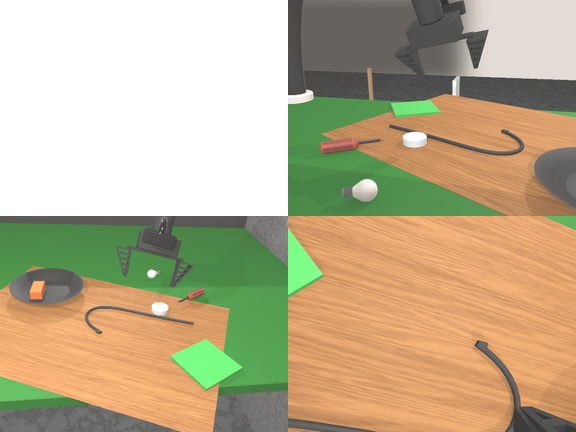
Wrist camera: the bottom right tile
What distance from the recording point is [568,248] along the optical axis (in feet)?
0.957

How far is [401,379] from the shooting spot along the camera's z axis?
208 mm

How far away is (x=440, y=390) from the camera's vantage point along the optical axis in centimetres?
21.7

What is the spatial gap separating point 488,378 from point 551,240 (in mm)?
198

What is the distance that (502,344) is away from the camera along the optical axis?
24.4 cm

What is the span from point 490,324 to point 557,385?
0.346 feet

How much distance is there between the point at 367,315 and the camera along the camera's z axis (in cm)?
20.9

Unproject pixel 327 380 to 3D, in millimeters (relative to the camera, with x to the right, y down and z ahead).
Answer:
(-96, 52, 190)

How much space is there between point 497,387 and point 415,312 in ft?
0.391

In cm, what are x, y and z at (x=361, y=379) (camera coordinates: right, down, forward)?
(-6.7, 5.3, 19.8)

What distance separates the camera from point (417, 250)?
0.767 feet

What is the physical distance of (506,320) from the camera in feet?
0.821

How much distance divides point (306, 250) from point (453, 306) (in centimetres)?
16.0

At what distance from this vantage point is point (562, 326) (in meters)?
0.270

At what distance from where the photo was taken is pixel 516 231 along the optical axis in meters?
0.274

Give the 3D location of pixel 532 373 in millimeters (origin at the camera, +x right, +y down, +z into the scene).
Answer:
(113, 56, 249)

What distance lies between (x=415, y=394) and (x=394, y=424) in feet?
0.111
